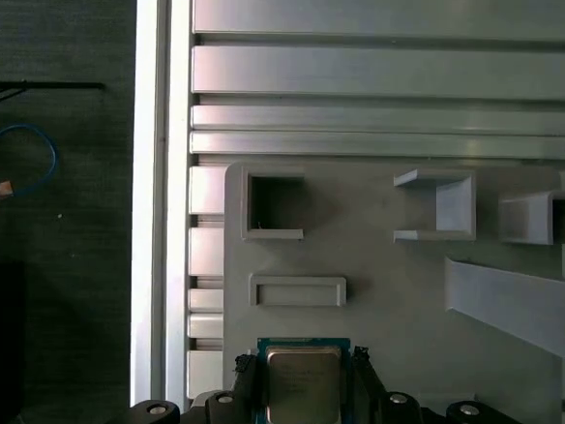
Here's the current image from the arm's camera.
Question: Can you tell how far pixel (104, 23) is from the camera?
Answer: 43.8 in.

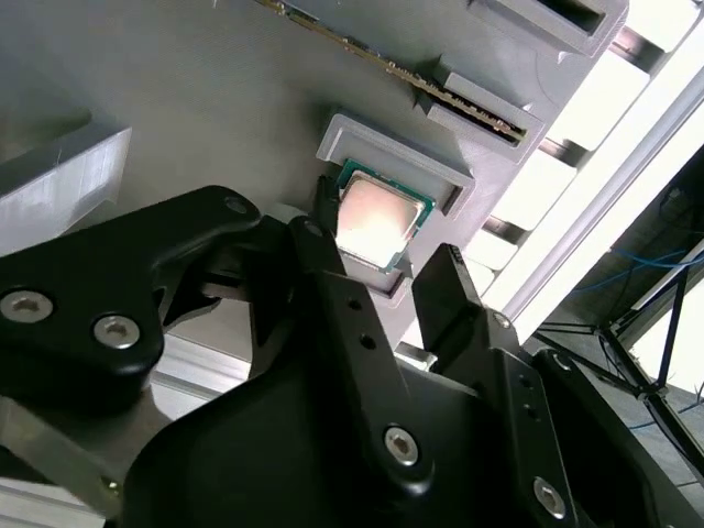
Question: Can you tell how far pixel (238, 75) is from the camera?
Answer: 6.0 in.

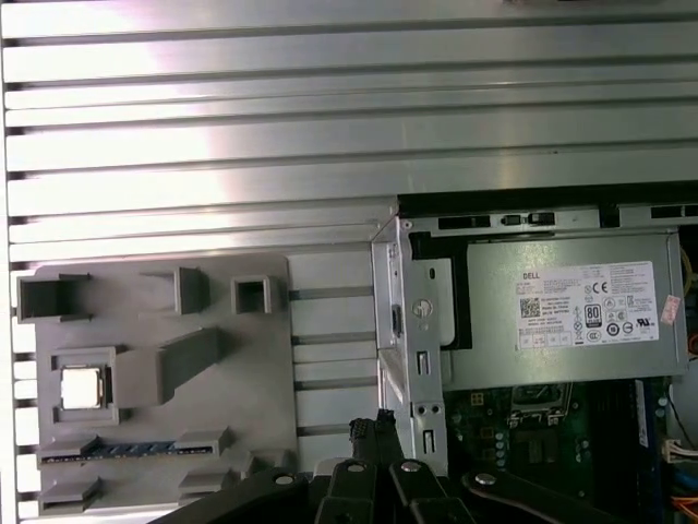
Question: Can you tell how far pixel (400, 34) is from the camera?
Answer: 15.5 in.

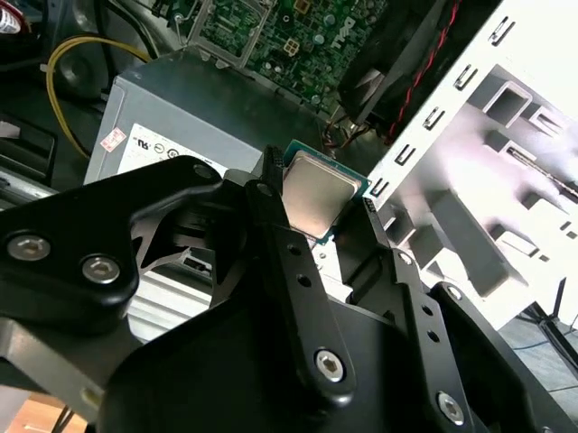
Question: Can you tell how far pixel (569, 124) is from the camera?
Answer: 13.3 in.

